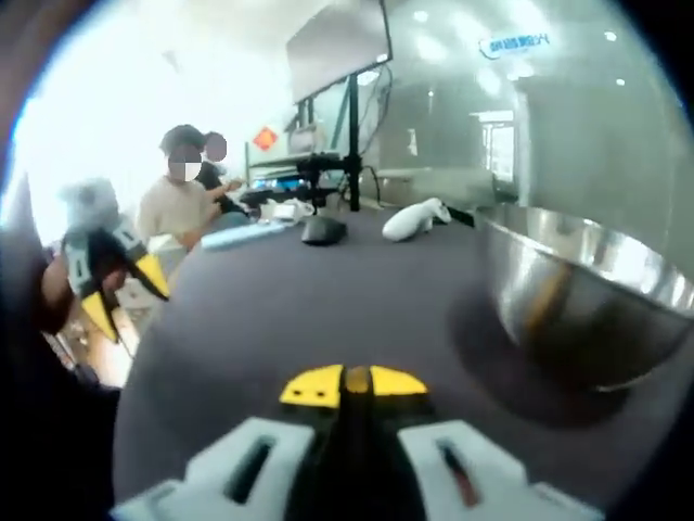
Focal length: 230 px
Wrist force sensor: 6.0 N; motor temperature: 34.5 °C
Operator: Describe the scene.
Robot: A gripper with yellow-tipped jaws is over a dark grey table with a shiny metal bowl on the right and a few small objects towards the back. Another yellow-tipped gripper is on the left, with two people behind it. A large screen on a black stand and a glassy wall are in the background.
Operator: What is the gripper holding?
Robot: Nothing, its jaws look empty.
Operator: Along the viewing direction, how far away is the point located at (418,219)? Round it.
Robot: 38 centimetres.
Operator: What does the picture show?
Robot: A wide-angle view from a gripper over a dark table with a metal bowl, a dark mouse and a white object, in a bright room with two people.
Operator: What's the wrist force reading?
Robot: The wrist force sensor reads 6.0 N.
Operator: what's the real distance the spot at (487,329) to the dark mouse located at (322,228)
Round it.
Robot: 27 centimetres.
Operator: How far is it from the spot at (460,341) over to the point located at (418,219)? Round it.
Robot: 27 centimetres.
